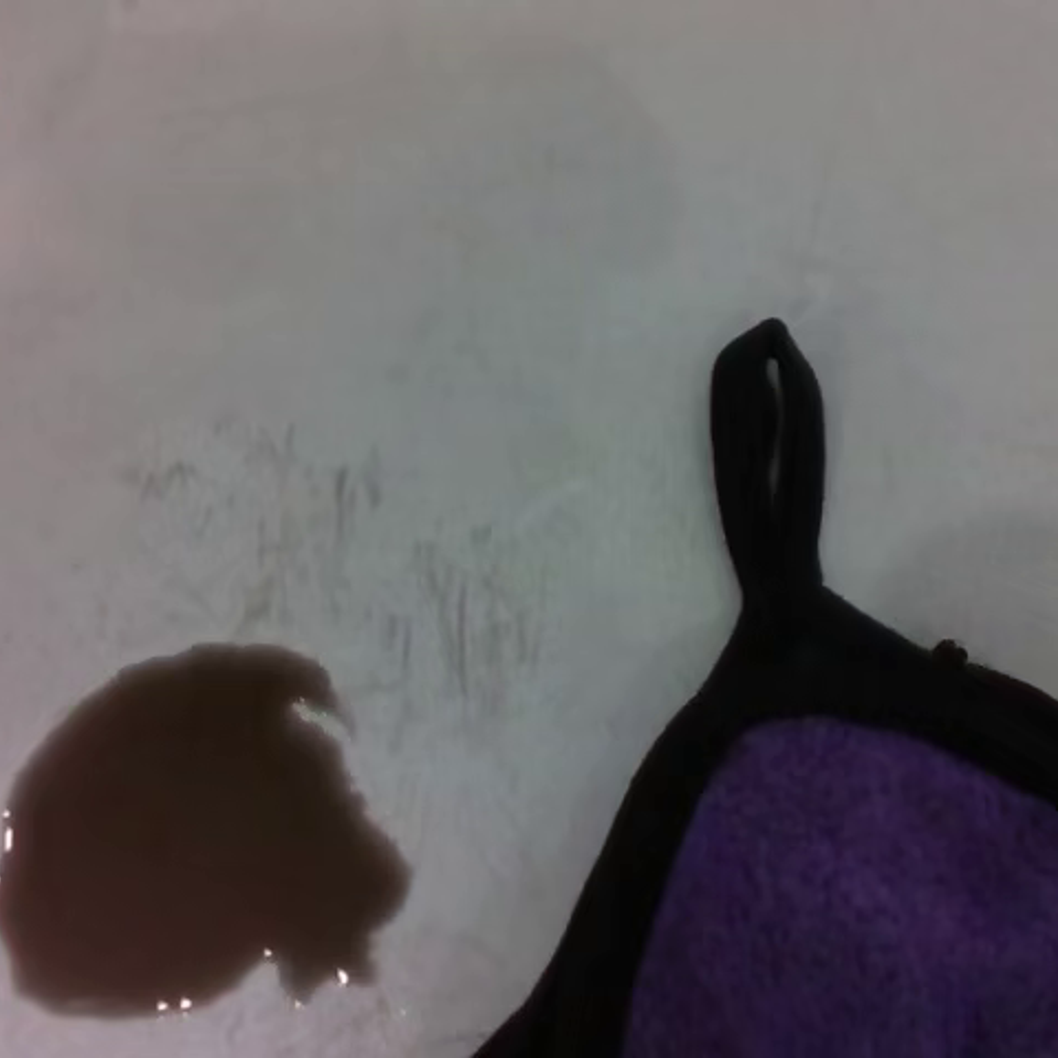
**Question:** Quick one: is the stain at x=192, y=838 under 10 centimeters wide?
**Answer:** yes

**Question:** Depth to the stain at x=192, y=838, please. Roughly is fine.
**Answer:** 19 centimeters

